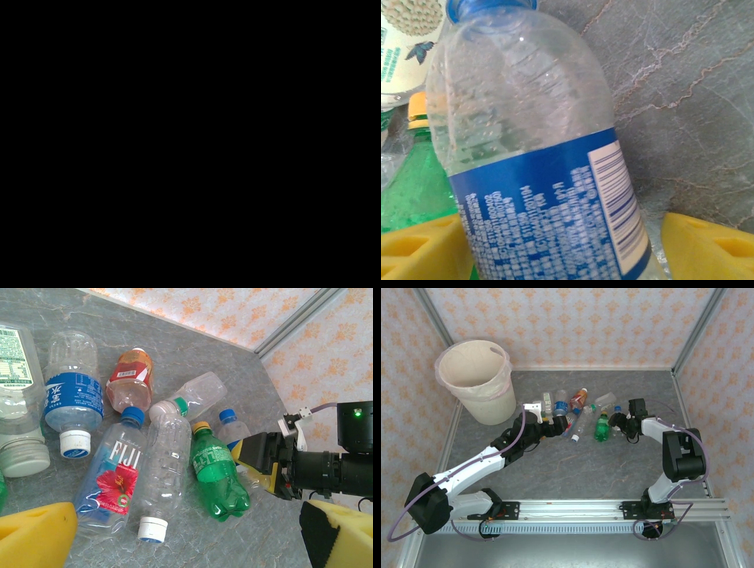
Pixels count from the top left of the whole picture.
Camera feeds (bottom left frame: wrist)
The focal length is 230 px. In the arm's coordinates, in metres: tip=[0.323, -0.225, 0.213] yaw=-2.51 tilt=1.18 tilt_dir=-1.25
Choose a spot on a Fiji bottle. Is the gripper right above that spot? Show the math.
Fiji bottle: at (113, 475)
Spot straight below the gripper: (72, 560)
Offset right in the picture: about 0.009 m
Offset up in the picture: about 0.074 m
Picture right, in the arm's axes = (cos(yaw), sin(yaw)) = (cos(-2.51), sin(-2.51)) = (-0.807, -0.590)
Picture up, in the arm's axes = (-sin(yaw), cos(yaw)) = (0.590, -0.807)
Move = offset right * picture right + offset up * picture up = 0.009 * (-0.807, -0.590) + 0.074 * (0.590, -0.807) = (0.036, -0.065) m
Goal = tip + move = (0.323, -0.225) + (0.036, -0.065) = (0.359, -0.290) m
Distance to move = sqrt(0.036^2 + (-0.065)^2) = 0.074 m
Lined up (within 0.02 m)? 0.074 >= 0.02, so no
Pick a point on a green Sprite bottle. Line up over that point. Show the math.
Green Sprite bottle: at (218, 475)
Spot straight below the gripper: (72, 560)
Offset right in the picture: about 0.155 m
Offset up in the picture: about 0.111 m
Picture right, in the arm's axes = (cos(yaw), sin(yaw)) = (cos(-2.51), sin(-2.51)) = (-0.807, -0.590)
Picture up, in the arm's axes = (-sin(yaw), cos(yaw)) = (0.590, -0.807)
Move = offset right * picture right + offset up * picture up = 0.155 * (-0.807, -0.590) + 0.111 * (0.590, -0.807) = (-0.060, -0.181) m
Goal = tip + move = (0.323, -0.225) + (-0.060, -0.181) = (0.263, -0.406) m
Distance to move = sqrt((-0.060)^2 + (-0.181)^2) = 0.191 m
Lined up before moving (within 0.02 m)? 0.191 >= 0.02, so no
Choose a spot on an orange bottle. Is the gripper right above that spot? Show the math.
Orange bottle: at (131, 378)
Spot straight below the gripper: (72, 560)
Offset right in the picture: about 0.003 m
Offset up in the picture: about 0.199 m
Picture right, in the arm's axes = (cos(yaw), sin(yaw)) = (cos(-2.51), sin(-2.51)) = (-0.807, -0.590)
Picture up, in the arm's axes = (-sin(yaw), cos(yaw)) = (0.590, -0.807)
Move = offset right * picture right + offset up * picture up = 0.003 * (-0.807, -0.590) + 0.199 * (0.590, -0.807) = (0.115, -0.162) m
Goal = tip + move = (0.323, -0.225) + (0.115, -0.162) = (0.438, -0.387) m
Distance to move = sqrt(0.115^2 + (-0.162)^2) = 0.199 m
Lined up (within 0.02 m)? 0.199 >= 0.02, so no
